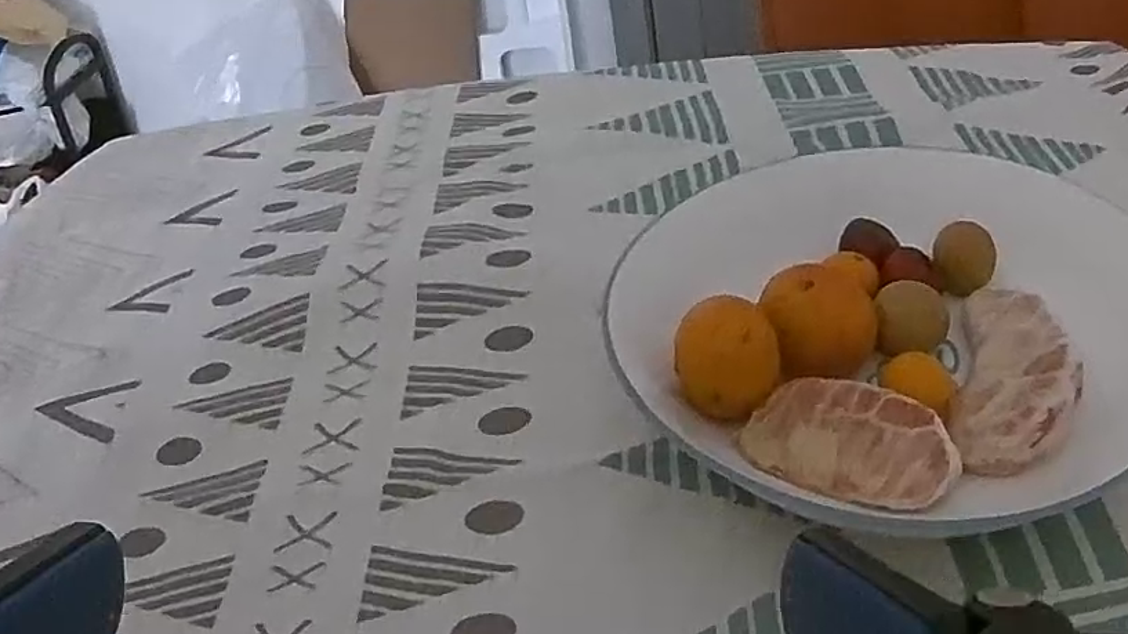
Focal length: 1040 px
Does a 20mm opening suffice to grasp the whole orange at pixel column 728, row 343 across its width? (yes/no) No.
Using depth, how far is the whole orange at pixel column 728, row 343 from the grey-and-green patterned cloth at pixel column 428, row 573? 116mm.
